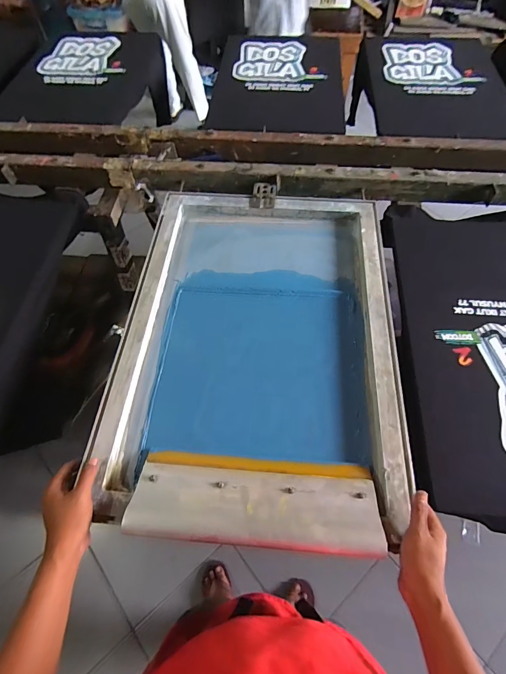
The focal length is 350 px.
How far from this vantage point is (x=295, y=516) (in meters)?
0.46

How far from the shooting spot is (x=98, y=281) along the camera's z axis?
5.472ft

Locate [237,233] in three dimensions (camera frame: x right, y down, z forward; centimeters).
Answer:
(-3.3, -23.0, 77.9)

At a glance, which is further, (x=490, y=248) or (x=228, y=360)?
(x=490, y=248)

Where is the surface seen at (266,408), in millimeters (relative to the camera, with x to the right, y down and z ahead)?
(22, 121, 589)

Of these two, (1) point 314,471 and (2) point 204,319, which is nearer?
(1) point 314,471

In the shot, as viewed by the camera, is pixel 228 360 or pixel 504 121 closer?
pixel 228 360

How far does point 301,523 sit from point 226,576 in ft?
3.12

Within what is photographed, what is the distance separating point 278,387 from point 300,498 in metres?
0.18

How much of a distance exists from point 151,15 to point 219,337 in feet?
7.21

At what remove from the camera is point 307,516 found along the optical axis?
0.45 m

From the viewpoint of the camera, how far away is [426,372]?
602 mm

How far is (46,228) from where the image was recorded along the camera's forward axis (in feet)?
2.50

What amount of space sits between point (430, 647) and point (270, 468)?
0.26 m

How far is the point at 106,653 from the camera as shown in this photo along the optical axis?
1081mm

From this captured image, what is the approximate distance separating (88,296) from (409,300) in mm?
1410

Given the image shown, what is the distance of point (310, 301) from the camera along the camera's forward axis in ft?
2.21

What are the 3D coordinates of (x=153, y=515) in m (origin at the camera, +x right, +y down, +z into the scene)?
(-0.129, 0.231, 0.453)

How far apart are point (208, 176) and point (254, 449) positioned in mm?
625

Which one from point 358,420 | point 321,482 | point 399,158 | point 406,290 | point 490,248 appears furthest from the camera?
point 399,158

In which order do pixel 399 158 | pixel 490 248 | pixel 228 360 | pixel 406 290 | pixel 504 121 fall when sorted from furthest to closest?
1. pixel 504 121
2. pixel 399 158
3. pixel 490 248
4. pixel 406 290
5. pixel 228 360

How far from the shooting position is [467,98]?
1.05 metres

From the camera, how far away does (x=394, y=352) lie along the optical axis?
598 mm
